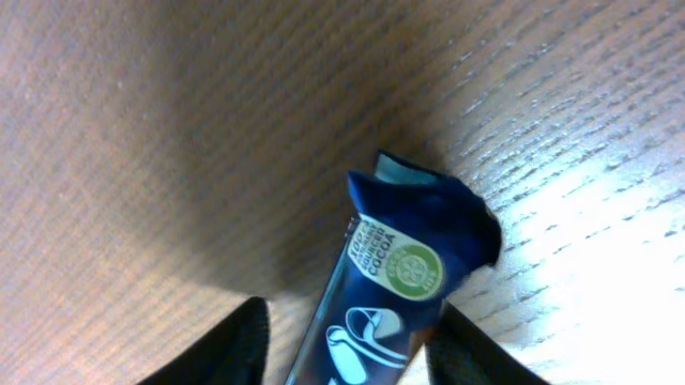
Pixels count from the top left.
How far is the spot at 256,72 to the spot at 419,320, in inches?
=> 2.6 in
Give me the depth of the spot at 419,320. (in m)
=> 0.068 m
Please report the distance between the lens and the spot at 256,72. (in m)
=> 0.084 m
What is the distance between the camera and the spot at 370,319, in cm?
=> 6.9 cm
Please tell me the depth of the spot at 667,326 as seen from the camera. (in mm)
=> 86 mm
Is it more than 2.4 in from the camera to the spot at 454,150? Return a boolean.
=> True
